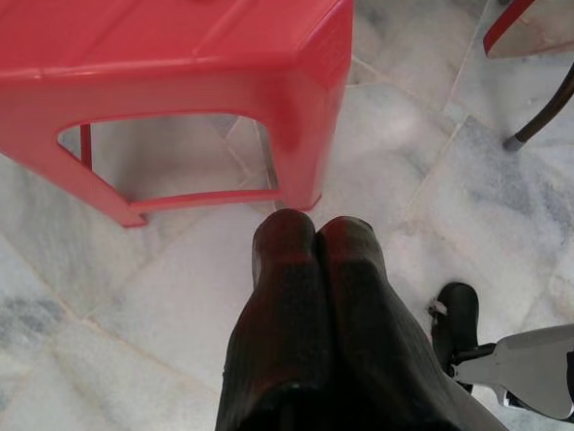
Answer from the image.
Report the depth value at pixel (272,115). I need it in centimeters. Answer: 27.1
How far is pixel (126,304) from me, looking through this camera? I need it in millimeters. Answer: 629
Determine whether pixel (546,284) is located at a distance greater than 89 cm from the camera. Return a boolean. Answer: false
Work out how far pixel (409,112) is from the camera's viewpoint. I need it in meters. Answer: 0.690
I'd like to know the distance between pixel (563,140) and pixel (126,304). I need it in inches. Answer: 31.5
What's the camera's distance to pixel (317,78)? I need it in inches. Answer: 9.5
